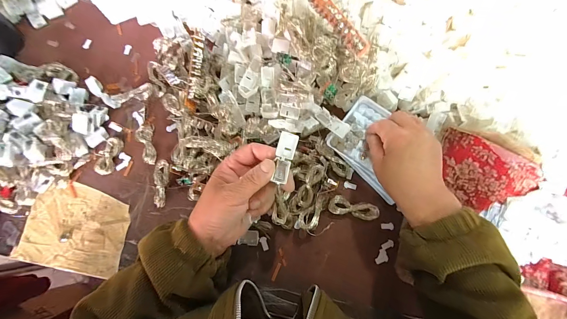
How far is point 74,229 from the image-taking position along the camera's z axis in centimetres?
34.0

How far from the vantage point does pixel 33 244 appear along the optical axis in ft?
1.084

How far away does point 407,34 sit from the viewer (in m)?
0.369

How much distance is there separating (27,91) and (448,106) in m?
0.558

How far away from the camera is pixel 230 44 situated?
0.401m

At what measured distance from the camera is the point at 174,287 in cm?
25.4

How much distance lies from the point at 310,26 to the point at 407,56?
14.6cm

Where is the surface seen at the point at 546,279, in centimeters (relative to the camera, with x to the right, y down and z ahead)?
(33.4, 15.3, 33.3)

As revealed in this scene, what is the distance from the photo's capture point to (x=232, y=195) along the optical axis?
0.864ft

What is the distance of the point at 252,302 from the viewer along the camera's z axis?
0.990ft

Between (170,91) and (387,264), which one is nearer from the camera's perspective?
(387,264)

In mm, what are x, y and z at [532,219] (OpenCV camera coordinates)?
(334, 80, 351)

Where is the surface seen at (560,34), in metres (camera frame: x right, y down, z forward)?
(0.336, -0.151, 0.317)

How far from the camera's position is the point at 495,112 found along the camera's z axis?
0.337 m

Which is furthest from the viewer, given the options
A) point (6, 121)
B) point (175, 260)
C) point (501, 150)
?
point (6, 121)

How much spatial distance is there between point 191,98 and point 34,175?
0.729 feet

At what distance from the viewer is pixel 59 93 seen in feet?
1.206

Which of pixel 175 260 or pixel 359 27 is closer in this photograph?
pixel 175 260

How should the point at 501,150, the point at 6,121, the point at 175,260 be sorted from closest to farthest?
the point at 175,260
the point at 501,150
the point at 6,121

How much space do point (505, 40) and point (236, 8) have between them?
386 millimetres

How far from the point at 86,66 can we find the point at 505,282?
604 millimetres

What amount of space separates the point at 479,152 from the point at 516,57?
0.137 metres

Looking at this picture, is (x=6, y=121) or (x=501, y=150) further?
(x=6, y=121)
